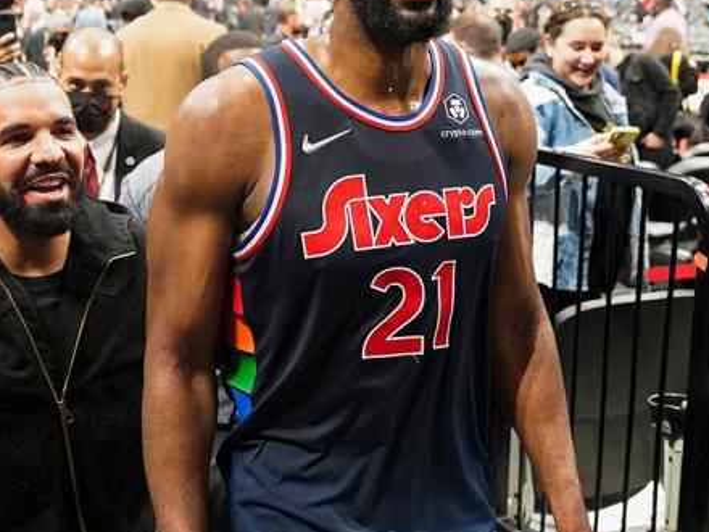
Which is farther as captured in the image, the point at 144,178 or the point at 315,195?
the point at 144,178

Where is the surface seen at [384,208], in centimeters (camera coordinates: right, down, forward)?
(5, -9, 189)

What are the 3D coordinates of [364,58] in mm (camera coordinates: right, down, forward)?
(16, -343, 1972)

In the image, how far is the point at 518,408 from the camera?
2159 millimetres

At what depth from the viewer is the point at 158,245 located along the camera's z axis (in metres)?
1.90

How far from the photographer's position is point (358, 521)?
1.93 m

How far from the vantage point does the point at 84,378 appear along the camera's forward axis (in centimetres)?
220

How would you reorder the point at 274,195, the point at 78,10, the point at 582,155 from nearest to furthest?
the point at 274,195 → the point at 582,155 → the point at 78,10

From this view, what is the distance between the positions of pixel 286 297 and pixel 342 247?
0.12 m

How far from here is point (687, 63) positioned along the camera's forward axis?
37.1ft

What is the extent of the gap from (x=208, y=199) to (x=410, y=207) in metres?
0.33

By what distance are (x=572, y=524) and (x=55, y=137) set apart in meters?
1.23

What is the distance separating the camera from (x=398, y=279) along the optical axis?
1911 mm

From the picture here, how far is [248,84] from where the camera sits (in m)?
1.90

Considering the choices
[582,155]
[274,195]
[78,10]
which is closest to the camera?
[274,195]

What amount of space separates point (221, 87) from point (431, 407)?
63 centimetres

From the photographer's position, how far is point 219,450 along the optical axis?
6.75ft

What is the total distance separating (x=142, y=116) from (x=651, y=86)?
3.63 m

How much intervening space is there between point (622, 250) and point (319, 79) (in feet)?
7.42

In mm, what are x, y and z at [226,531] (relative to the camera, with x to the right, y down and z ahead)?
(-224, 463, 2026)

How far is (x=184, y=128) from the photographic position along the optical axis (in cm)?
187

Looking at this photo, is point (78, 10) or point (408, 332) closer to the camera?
point (408, 332)

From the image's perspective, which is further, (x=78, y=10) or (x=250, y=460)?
(x=78, y=10)
